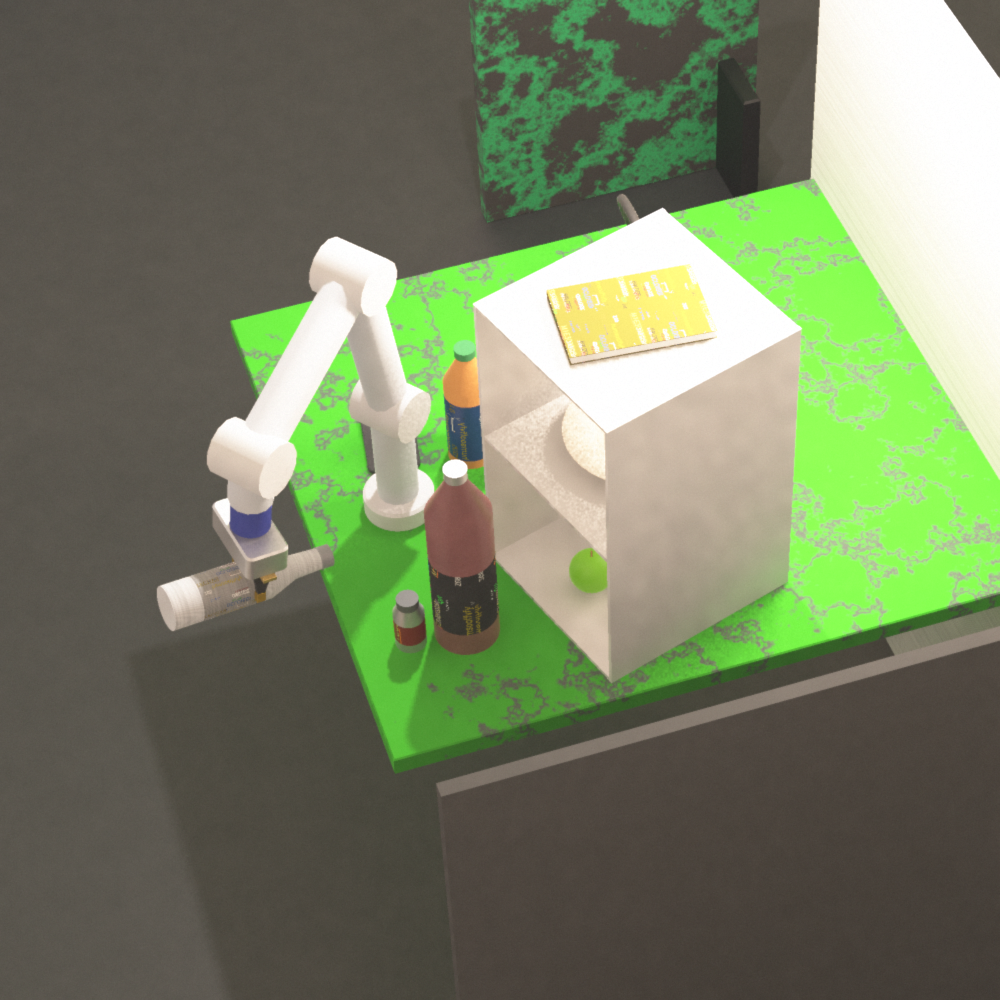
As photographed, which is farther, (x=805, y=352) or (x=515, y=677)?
(x=805, y=352)

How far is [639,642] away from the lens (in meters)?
3.634

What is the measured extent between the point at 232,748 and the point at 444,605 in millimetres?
935

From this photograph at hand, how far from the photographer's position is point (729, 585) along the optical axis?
144.87 inches

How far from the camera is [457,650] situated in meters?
3.693

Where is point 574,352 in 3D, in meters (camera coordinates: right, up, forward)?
(0.090, 0.179, 3.389)

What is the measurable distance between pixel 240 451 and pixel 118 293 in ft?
6.120

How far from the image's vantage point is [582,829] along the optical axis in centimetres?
328.5

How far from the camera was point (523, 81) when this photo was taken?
508.1 cm

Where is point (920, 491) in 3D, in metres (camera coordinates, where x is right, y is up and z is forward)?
(0.582, 0.012, 3.865)

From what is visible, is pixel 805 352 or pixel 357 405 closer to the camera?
pixel 357 405

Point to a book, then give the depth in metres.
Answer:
(631,314), 3.431 metres

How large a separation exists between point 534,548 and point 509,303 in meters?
0.463

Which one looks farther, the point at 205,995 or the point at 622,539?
the point at 205,995

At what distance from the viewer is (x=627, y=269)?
3506mm

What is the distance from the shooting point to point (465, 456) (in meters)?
3.912

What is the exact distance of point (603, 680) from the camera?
12.001ft

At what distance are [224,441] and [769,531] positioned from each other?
0.738 meters
